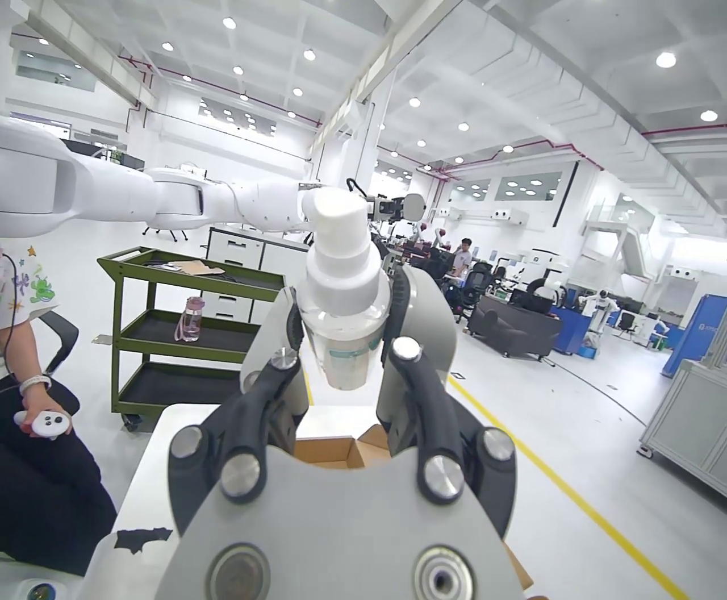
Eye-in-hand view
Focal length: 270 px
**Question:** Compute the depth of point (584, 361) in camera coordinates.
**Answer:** Approximately 344 cm.

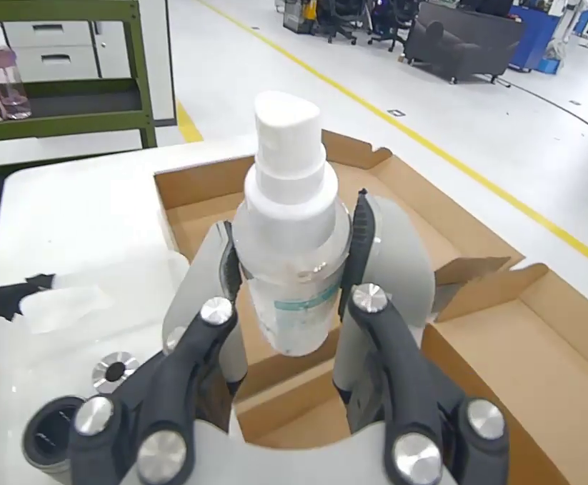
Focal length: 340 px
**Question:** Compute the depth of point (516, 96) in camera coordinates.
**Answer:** Approximately 283 cm.

